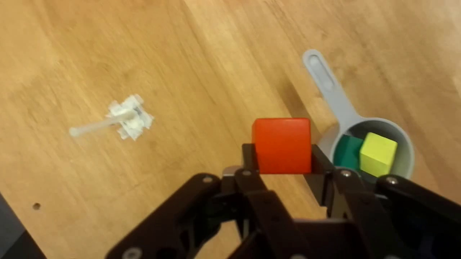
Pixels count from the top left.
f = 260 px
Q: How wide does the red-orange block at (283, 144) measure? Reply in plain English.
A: Close to 3.3 centimetres.
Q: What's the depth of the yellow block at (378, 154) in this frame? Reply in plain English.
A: 26.6 centimetres.
